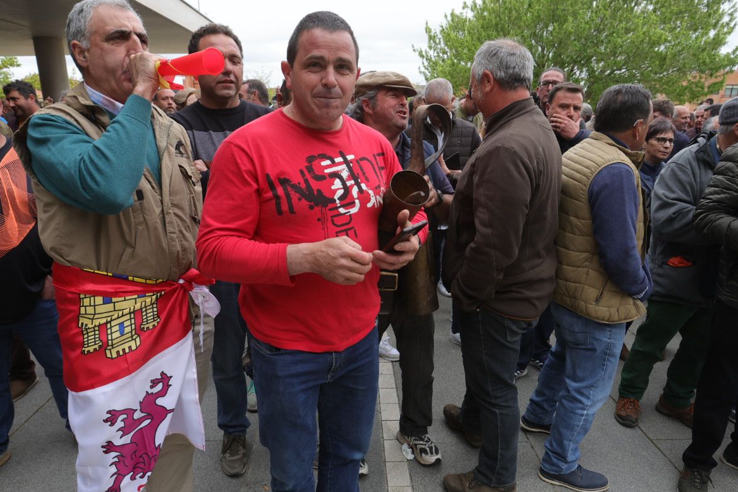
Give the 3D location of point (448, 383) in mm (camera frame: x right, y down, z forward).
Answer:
(631, 1095, 3748)

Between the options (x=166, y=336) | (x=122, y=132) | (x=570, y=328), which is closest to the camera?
(x=122, y=132)

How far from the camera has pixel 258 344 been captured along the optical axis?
175 cm

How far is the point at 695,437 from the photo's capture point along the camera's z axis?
2.60 m

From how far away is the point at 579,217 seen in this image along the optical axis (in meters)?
2.35

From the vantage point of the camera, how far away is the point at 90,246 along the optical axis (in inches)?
61.9

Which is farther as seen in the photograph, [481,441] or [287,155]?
[481,441]

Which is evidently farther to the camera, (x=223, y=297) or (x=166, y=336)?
(x=223, y=297)

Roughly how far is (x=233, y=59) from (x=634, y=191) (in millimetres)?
2259

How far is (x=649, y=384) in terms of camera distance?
3814mm

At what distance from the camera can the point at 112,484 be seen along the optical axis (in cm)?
165

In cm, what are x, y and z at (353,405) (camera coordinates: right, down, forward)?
(-6, 65, 193)

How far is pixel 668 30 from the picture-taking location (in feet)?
68.6

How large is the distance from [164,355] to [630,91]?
242 centimetres

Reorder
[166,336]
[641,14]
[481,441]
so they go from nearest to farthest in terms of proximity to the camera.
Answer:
[166,336], [481,441], [641,14]

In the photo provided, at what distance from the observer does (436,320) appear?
5100 mm

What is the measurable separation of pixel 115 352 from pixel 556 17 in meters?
24.8

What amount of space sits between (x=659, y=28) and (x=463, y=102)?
61.6 ft

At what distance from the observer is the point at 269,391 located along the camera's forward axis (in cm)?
176

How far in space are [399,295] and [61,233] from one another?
1651 millimetres

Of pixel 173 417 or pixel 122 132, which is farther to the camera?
pixel 173 417

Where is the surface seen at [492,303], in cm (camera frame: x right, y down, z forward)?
(60, 28, 231)

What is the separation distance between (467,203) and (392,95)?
2.69 feet
